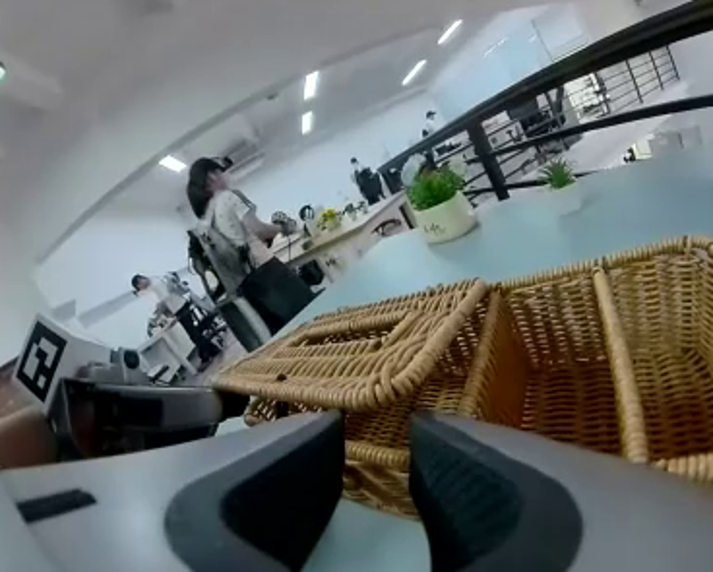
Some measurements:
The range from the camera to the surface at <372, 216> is 1.73 m.
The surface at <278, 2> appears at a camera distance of 2.02 m.
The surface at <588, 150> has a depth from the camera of 2.97 m.
